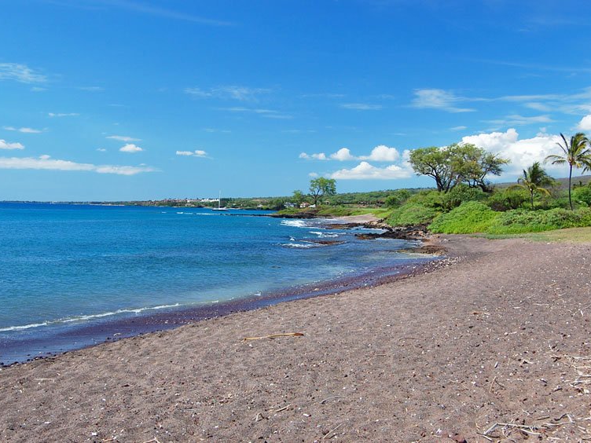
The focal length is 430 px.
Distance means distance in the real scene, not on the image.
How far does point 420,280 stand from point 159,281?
40.2 ft

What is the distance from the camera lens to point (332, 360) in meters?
8.14

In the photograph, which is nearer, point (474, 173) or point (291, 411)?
point (291, 411)

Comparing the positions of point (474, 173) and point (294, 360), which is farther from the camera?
point (474, 173)

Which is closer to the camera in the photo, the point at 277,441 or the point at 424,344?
the point at 277,441

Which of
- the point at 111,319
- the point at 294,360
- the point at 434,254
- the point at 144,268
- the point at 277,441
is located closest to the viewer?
the point at 277,441

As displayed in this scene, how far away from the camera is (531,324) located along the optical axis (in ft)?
31.8

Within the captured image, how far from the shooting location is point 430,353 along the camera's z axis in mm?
8136

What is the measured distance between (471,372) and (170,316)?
9.79 meters

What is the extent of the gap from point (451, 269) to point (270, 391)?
53.8 feet

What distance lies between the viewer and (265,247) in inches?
1518

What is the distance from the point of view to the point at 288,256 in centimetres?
3131

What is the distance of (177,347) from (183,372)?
195cm

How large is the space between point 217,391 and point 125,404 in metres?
1.40

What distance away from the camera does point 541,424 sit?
517 cm

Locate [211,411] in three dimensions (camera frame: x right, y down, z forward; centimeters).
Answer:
(-122, 274, 622)

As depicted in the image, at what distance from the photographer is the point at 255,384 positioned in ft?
23.6

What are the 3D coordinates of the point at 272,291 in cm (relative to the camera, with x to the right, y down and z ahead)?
(-100, 300, 1859)

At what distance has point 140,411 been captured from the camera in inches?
249

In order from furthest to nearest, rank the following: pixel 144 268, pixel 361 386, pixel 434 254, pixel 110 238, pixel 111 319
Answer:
1. pixel 110 238
2. pixel 434 254
3. pixel 144 268
4. pixel 111 319
5. pixel 361 386

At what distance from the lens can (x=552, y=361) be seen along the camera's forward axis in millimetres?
7259

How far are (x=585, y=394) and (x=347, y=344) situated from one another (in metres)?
4.30

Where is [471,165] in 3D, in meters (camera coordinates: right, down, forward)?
(24.81, -7.89, 61.27)
